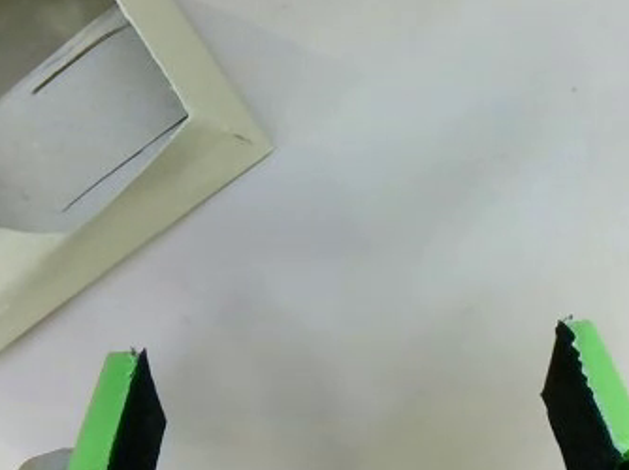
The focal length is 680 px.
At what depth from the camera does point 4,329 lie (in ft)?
0.734

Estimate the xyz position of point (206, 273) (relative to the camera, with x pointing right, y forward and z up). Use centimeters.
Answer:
(-3.9, 24.4, -1.4)

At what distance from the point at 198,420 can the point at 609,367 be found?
16.9 cm

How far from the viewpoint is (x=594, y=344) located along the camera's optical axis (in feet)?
0.397

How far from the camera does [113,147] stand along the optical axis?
9.76 inches

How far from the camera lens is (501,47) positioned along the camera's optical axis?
22.9cm

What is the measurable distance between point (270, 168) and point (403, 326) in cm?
7.3

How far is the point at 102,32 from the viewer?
0.248 m

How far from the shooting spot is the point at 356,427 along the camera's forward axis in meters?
0.238

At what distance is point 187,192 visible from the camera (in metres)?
0.218

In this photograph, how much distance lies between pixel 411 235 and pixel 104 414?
14.4 centimetres

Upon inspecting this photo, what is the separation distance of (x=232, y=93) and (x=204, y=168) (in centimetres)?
4.6

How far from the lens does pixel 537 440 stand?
0.229 metres

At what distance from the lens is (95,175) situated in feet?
0.817

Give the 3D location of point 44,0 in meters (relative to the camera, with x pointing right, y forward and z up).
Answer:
(-0.093, 0.212, 0.079)

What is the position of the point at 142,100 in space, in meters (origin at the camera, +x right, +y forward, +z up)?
(-0.064, 0.246, 0.050)

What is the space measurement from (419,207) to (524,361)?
66 millimetres

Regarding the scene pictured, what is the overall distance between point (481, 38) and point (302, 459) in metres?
0.164
